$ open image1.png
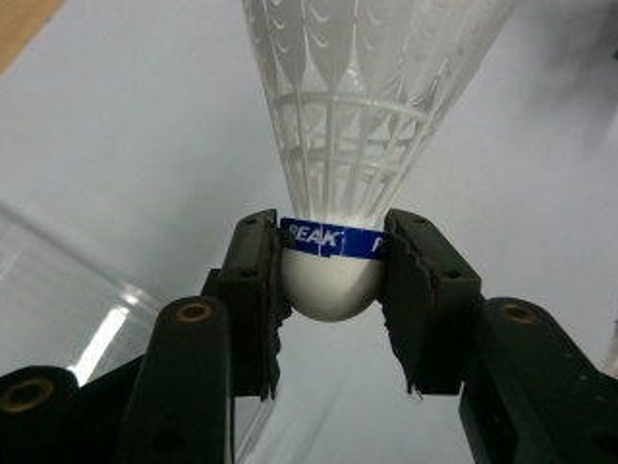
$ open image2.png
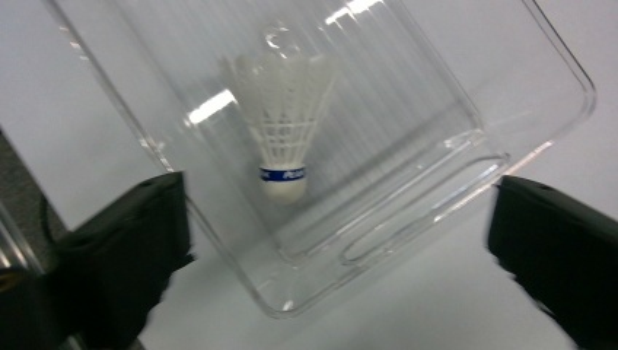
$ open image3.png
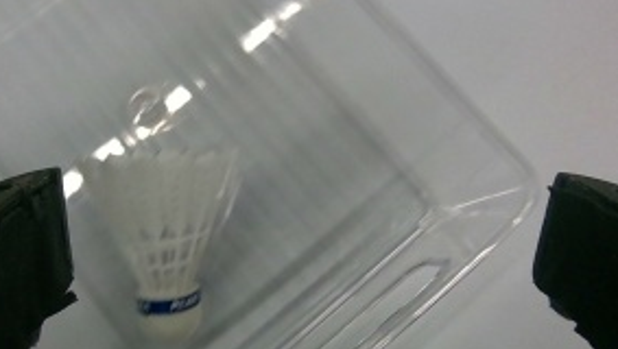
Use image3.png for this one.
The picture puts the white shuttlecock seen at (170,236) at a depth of 7.4 in.
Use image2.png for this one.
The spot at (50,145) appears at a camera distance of 7.9 in.
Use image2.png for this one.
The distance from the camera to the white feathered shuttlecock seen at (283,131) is 6.9 in.
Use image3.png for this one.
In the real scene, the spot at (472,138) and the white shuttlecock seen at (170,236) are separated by 5.8 in, point to point.
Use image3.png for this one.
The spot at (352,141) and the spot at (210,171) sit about 2.8 in from each other.
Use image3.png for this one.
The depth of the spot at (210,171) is 7.8 in.
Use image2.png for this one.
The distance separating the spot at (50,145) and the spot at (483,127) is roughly 10.8 in.
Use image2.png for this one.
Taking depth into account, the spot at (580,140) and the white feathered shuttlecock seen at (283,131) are 7.4 in apart.
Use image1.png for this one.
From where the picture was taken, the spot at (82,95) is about 12.7 in away.
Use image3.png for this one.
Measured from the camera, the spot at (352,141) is 9.0 in away.
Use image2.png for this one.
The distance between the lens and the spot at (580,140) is 7.8 in.
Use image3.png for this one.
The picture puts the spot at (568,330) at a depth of 8.9 in.
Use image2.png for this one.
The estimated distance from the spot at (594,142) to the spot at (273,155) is 7.9 in.
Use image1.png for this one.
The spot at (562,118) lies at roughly 13.5 in from the camera.
